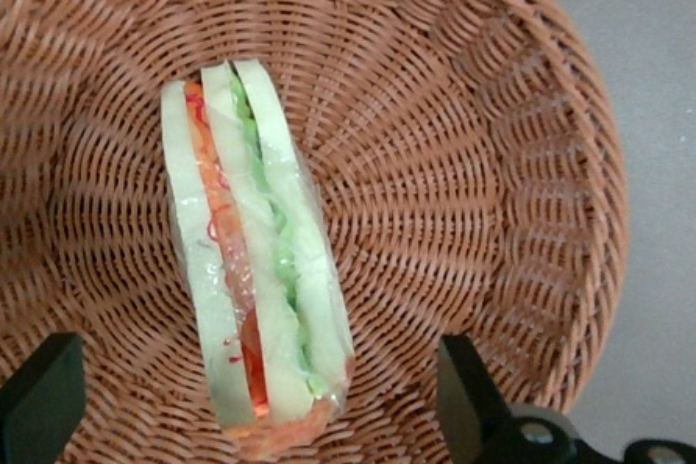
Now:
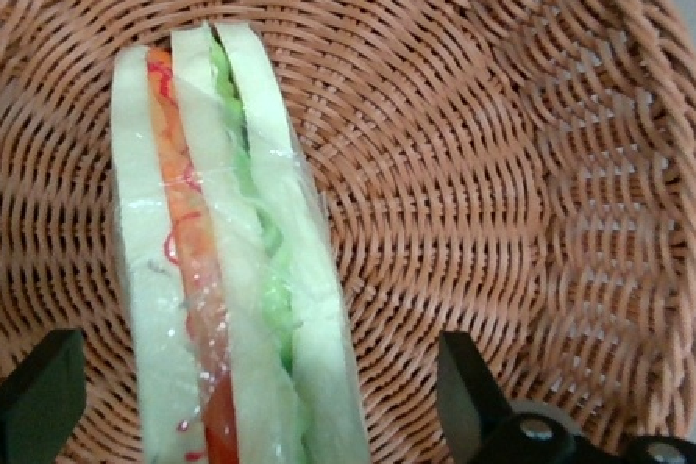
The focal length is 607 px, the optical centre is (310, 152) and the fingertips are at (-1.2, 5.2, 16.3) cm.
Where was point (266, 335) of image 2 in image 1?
[277, 284]
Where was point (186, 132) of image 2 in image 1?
[217, 146]
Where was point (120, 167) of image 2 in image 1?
[173, 176]
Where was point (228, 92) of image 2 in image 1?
[245, 114]
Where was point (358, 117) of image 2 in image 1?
[346, 123]
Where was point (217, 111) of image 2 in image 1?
[238, 130]
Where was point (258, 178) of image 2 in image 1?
[269, 178]
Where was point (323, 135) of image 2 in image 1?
[320, 138]
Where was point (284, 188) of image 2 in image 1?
[287, 184]
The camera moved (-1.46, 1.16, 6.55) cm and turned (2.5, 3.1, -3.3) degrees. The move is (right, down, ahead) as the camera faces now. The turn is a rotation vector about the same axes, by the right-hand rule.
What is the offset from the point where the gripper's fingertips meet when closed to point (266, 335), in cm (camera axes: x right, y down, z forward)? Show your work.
Match in image 1: (277, 284)
Lens distortion: small
With the camera's turn undone = (277, 284) rotated by (-2.5, -3.1, 3.3) degrees = (235, 310)
Shift in x = 235 - 266 = -31 px
Pixels from centre = 235 - 310 = -75 px
Depth = (focal length * move right - pixels from centre * move ahead) / shift = (607 * (-1.46) - (-75) * 6.55) / (-31) = (-886.22 - (-491.25)) / (-31) = -394.97 / (-31) = 12.7 cm
Right of the camera = (x - centre x) * depth / focal length = (266 - 310) * 12.7 / 607 = -0.9 cm
Down from the camera = (y - centre y) * depth / focal length = (335 - 152) * 12.7 / 607 = 3.8 cm
From the fingertips = (right, down, depth) - fingertips = (-0.9, 3.8, 12.7) - (-1.2, 5.2, 16.3) = (0.3, -1.4, -3.6) cm
Between the fingers? no
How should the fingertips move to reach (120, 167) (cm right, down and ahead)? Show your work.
Match in image 1: (173, 176)
Lens distortion: small
With the camera's turn undone = (173, 176) rotated by (-2.5, -3.1, 3.3) degrees = (136, 194)
Shift in y = 194 - 167 = 27 px
Pixels from centre = 194 - 152 = 42 px
Depth = (focal length * move down - pixels from centre * move ahead) / shift = (607 * 1.16 - 42 * 6.55) / 27 = (704.12 - 275.1) / 27 = 429.02 / 27 = 15.9 cm
Right of the camera = (x - centre x) * depth / focal length = (120 - 310) * 15.9 / 607 = -5.0 cm
Down from the camera = (y - centre y) * depth / focal length = (167 - 152) * 15.9 / 607 = 0.4 cm
From the fingertips = (right, down, depth) - fingertips = (-5.0, 0.4, 15.9) - (-1.2, 5.2, 16.3) = (-3.8, -4.8, -0.4) cm
Between the fingers? no
